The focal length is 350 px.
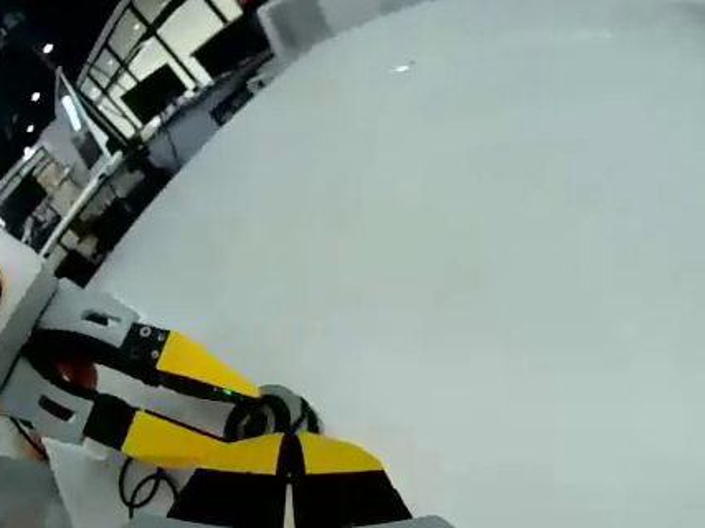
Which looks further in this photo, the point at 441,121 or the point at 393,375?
the point at 441,121

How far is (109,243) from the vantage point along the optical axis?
312.8cm

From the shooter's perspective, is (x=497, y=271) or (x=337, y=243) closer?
(x=497, y=271)

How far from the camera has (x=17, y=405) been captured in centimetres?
9.4

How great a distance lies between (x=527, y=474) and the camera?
92 millimetres

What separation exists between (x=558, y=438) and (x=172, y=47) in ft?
14.94

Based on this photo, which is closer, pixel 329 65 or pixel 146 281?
pixel 146 281

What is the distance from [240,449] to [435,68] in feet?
1.36

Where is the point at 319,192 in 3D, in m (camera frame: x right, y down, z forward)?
(-0.026, -0.058, 0.278)

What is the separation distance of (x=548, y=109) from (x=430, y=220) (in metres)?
0.14

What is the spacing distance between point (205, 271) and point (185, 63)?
168.49 inches

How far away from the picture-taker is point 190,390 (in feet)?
0.47

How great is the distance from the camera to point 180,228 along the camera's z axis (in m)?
0.39

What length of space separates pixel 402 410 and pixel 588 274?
0.325ft

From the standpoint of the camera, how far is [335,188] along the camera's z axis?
0.27 metres

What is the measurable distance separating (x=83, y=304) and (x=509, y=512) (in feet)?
0.69

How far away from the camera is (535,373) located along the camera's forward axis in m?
0.12

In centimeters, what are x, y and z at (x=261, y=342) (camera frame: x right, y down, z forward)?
(-5.1, 4.6, 19.2)

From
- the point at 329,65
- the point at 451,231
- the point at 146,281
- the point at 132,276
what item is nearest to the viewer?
the point at 451,231

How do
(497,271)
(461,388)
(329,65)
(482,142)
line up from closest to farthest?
(461,388), (497,271), (482,142), (329,65)

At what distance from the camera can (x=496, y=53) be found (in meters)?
0.32

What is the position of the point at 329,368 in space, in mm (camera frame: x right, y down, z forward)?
(-10, 50, 160)

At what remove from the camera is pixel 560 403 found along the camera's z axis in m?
0.10
